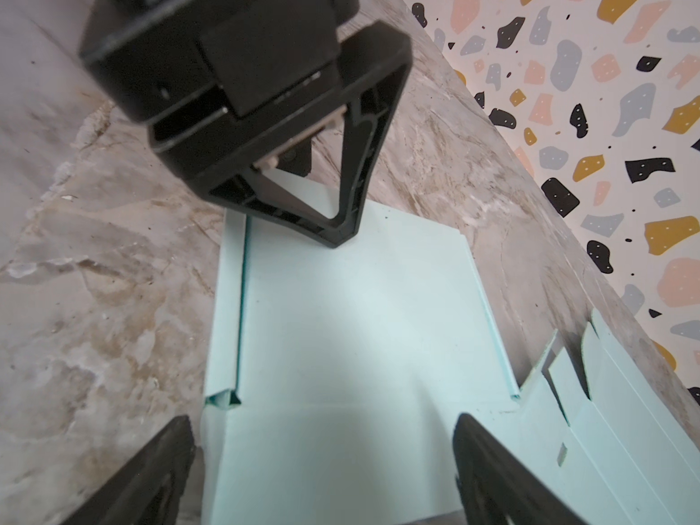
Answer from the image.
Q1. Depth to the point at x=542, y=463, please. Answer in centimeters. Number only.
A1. 21.3

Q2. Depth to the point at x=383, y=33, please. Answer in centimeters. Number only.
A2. 8.1

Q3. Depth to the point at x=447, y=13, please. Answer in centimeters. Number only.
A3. 54.9

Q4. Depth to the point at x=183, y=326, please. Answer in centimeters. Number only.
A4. 13.2

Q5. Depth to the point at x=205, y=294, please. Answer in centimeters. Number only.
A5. 14.3

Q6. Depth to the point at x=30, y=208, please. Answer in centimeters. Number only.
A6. 11.8

